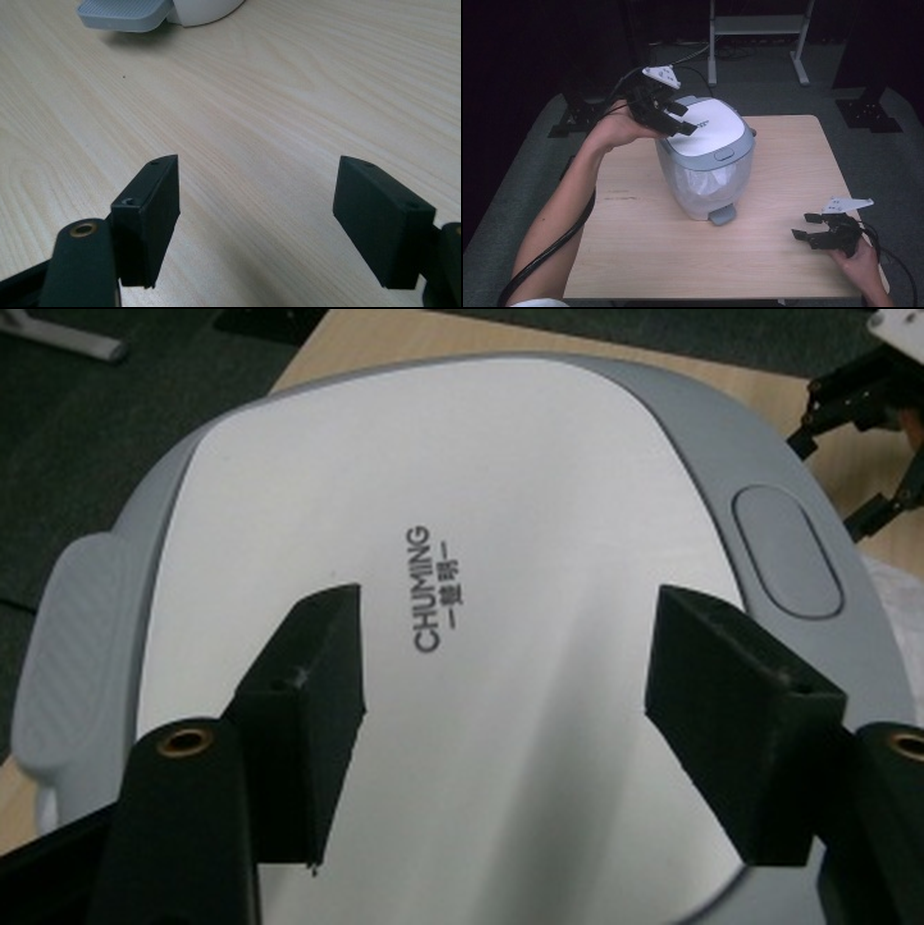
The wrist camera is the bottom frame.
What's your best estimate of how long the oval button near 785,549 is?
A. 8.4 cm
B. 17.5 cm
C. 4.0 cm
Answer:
C
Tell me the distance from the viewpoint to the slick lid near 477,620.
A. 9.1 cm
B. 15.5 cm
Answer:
B
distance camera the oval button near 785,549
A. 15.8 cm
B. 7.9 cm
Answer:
A
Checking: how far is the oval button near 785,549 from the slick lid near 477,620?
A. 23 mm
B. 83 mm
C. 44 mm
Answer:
B
